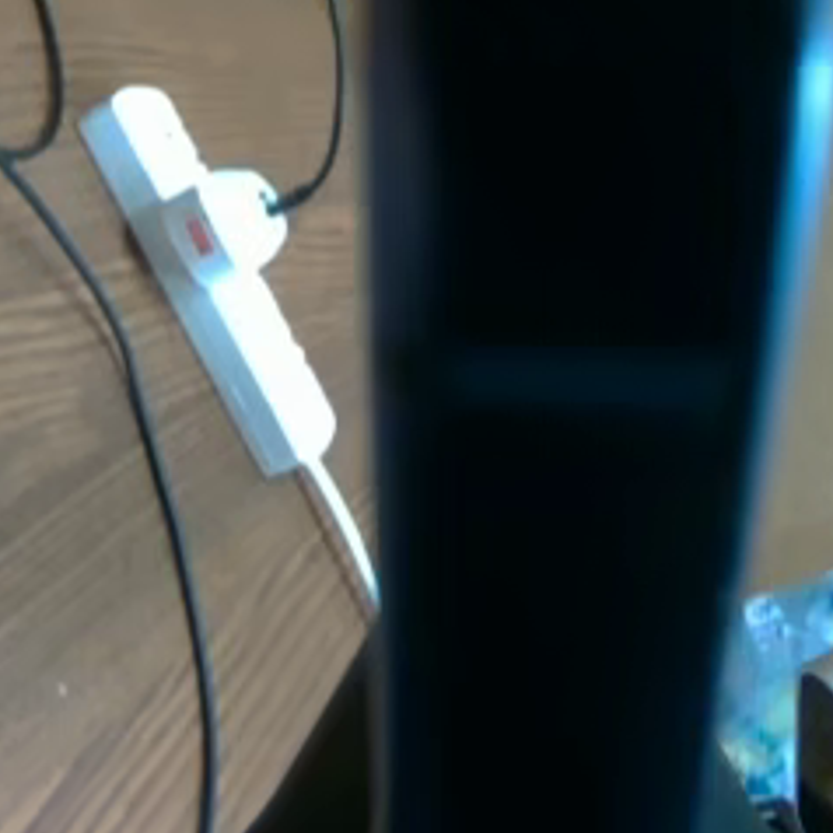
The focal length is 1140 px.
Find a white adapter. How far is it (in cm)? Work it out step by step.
Position in the image: (197, 211)
Endpoints: (136, 90), (327, 445)
Size in the image = sqrt((327 - 136)^2 + (445 - 90)^2) = 403 px
Physical size: about 20.4 cm
Distance from the camera = focal length * physical size / size in the image = 1140 * 20.4 / 403 = 57.7 cm
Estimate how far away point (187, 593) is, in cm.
47.6
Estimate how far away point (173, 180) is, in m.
0.56
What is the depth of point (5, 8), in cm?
54.0
